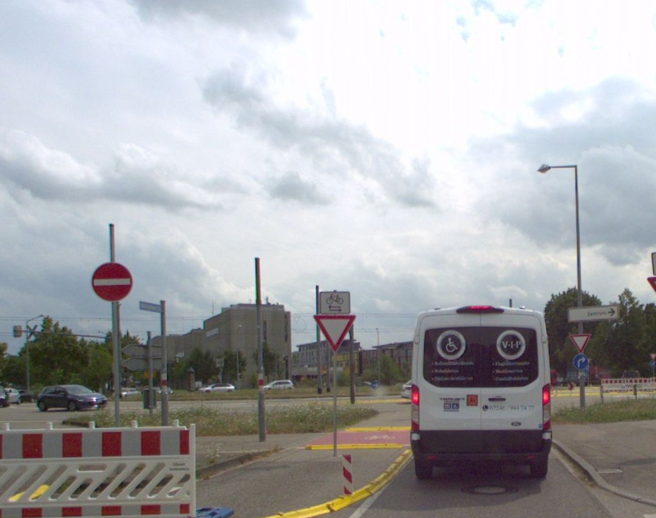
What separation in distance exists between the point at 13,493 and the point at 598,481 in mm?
8278

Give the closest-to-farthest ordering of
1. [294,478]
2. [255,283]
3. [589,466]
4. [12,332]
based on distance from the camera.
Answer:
[589,466] < [294,478] < [255,283] < [12,332]

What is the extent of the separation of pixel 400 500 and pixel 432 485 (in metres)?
0.91

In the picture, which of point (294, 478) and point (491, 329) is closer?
point (491, 329)

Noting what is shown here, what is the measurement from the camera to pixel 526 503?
21.3 feet

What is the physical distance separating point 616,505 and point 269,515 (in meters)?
3.88

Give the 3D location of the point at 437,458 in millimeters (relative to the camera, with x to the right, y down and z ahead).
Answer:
(1410, 2550, 7626)

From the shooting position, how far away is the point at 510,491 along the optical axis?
7270 mm

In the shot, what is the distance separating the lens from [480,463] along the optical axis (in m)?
8.44

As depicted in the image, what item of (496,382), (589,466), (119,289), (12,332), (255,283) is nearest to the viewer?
(496,382)

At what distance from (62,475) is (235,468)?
2.81 m

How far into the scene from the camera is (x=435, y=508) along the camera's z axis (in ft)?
21.5

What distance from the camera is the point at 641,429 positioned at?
1410 centimetres

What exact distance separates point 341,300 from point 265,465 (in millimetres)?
3458

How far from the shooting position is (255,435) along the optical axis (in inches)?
686

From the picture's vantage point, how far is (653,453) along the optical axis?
358 inches

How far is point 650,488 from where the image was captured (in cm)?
674

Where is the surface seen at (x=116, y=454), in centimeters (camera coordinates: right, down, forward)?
(-213, 203, 678)

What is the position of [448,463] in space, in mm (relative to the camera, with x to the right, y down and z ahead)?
(1744, 2918, 8487)

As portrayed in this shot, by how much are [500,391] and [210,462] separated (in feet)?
17.8

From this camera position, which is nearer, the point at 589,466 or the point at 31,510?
the point at 31,510

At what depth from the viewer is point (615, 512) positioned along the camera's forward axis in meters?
5.82
